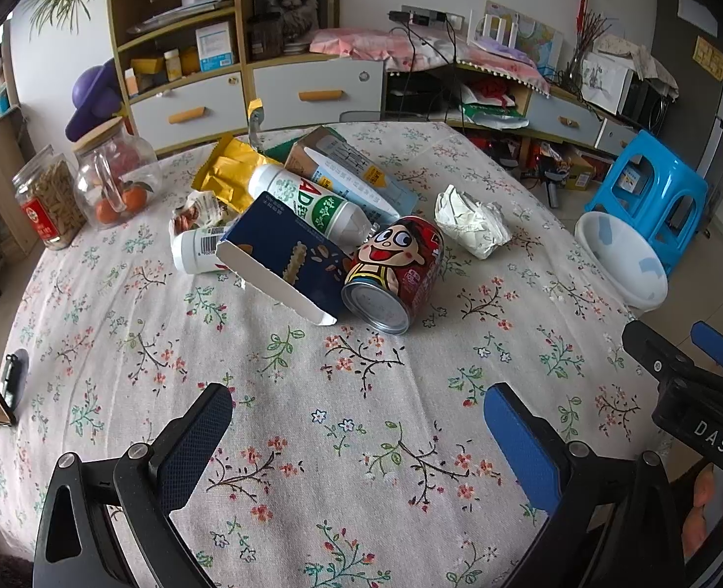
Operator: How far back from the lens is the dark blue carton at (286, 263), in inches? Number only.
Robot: 7.5
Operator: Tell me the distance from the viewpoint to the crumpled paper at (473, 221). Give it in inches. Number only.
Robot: 9.7
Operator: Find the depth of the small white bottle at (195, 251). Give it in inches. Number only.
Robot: 8.4
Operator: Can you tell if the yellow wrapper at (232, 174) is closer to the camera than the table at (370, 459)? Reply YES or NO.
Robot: NO
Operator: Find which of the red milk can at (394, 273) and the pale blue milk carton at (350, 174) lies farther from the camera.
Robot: pale blue milk carton
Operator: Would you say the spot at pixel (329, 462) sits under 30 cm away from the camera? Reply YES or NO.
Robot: YES
